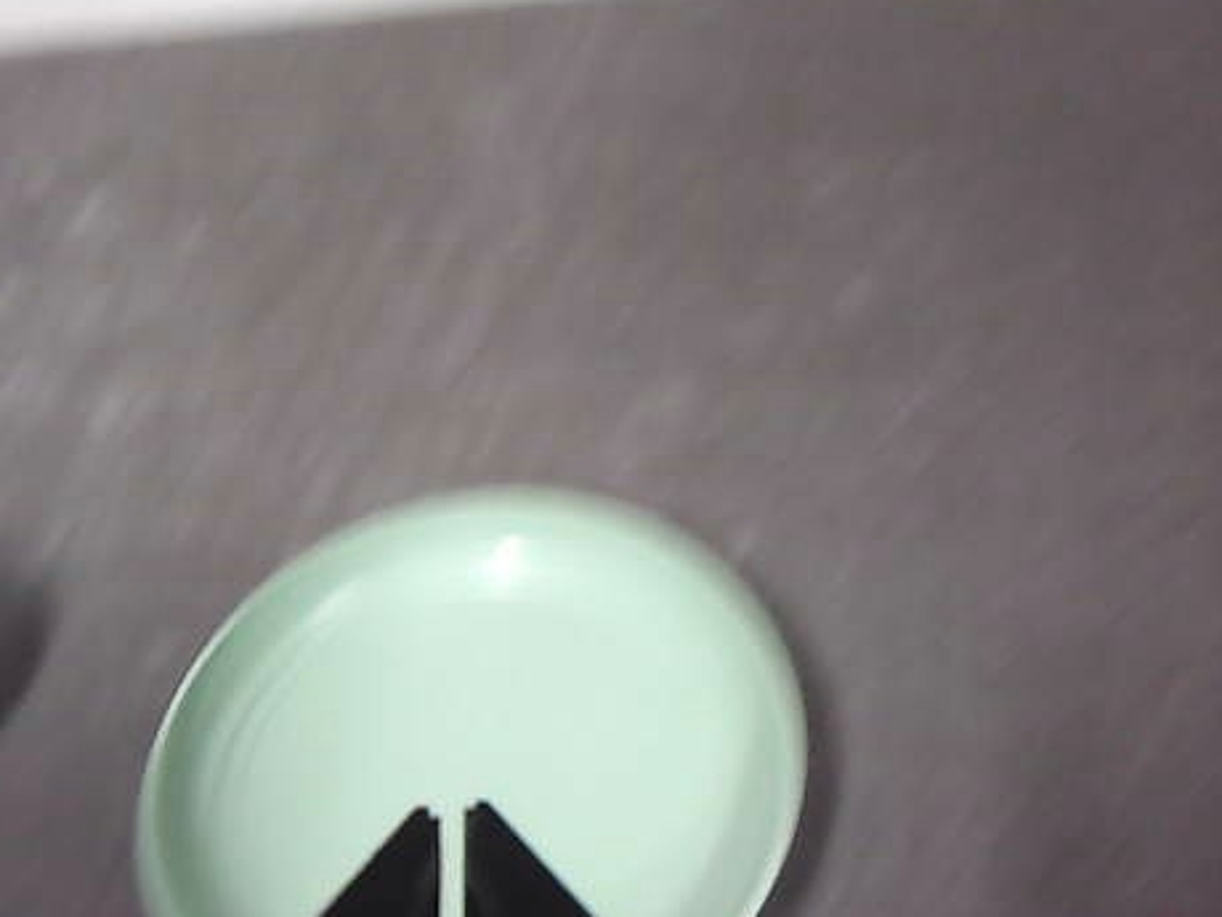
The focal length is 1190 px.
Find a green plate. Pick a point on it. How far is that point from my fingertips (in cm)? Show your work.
Where the fingertips would meet: pixel (456, 844), depth ≈ 12.3 cm
Green plate: pixel (527, 652), depth ≈ 40.2 cm
Forward = object depth - fingertip depth = 40.2 - 12.3 = 27.9 cm
Right of the fingertips ≈ 2.6 cm
Down from the fingertips ≈ 0.2 cm
Straight-line distance = √(forward² + right² + down²) = √(27.9² + 2.6² + 0.2²) = 28.0 cm
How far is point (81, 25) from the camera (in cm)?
80.8
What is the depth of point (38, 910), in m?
0.390
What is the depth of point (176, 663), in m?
0.440
